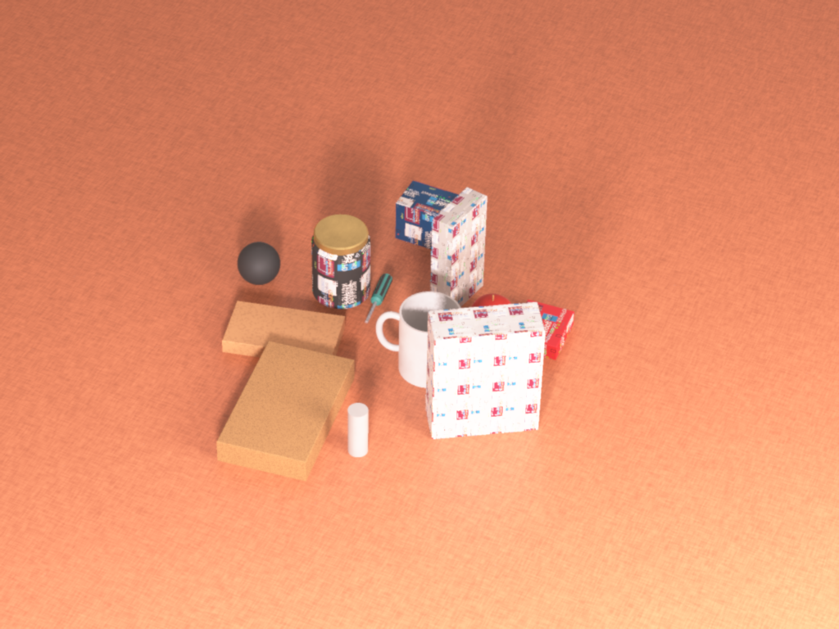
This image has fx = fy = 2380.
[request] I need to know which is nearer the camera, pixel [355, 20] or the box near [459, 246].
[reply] The box near [459, 246]
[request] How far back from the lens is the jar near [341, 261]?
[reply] Roughly 357 centimetres
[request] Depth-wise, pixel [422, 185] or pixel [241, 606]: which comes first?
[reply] Pixel [241, 606]
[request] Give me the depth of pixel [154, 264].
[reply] Roughly 371 centimetres
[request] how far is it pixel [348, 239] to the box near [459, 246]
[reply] Roughly 17 centimetres
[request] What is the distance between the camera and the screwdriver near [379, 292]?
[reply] Roughly 364 centimetres
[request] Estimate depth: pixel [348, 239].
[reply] Roughly 357 centimetres
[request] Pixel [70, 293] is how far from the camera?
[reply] Roughly 366 centimetres
